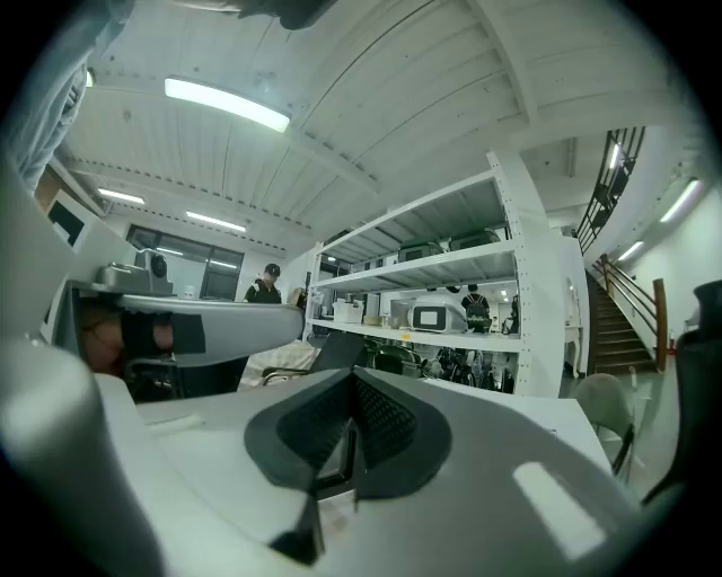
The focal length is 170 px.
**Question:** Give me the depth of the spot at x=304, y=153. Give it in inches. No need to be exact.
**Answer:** about 58 in

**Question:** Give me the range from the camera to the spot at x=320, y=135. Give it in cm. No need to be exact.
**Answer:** about 142 cm

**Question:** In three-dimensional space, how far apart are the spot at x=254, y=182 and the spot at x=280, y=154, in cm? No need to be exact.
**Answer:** about 75 cm

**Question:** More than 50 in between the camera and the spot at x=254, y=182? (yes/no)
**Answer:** yes

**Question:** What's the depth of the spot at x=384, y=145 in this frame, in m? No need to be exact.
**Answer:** about 1.51 m

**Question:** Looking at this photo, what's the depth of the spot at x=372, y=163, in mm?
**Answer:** about 1776 mm

